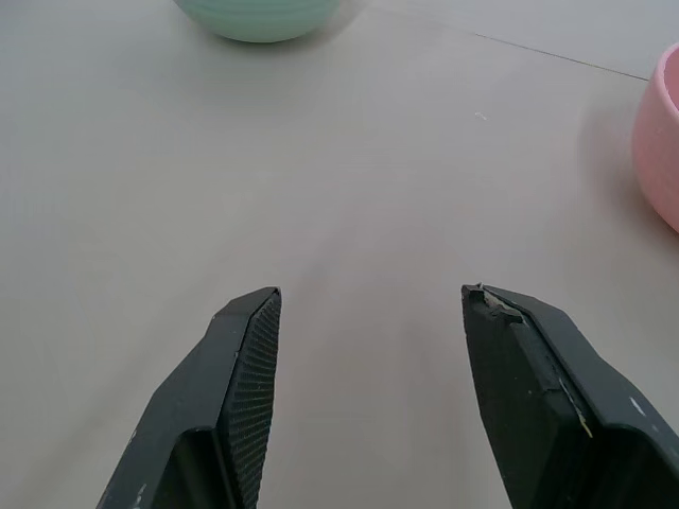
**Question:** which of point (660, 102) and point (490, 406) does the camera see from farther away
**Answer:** Point (660, 102)

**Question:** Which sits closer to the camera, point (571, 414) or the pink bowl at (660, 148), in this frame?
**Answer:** Point (571, 414)

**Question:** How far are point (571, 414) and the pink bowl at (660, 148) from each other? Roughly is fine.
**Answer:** 18 centimetres

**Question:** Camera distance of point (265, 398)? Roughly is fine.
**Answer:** 8 centimetres

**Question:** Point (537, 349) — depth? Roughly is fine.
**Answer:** 7 centimetres

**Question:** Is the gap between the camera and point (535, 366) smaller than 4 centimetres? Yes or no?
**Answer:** No

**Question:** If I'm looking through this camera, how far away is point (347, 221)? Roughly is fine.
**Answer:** 21 centimetres

